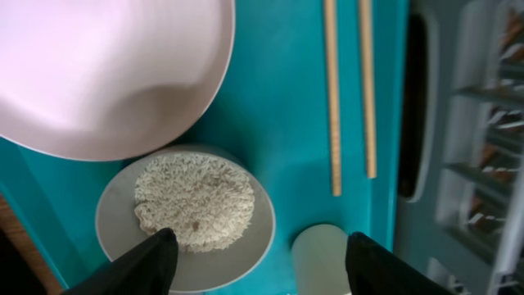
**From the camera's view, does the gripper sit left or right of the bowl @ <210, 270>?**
right

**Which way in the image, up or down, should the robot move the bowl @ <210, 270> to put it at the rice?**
up

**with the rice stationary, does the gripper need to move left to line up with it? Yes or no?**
yes

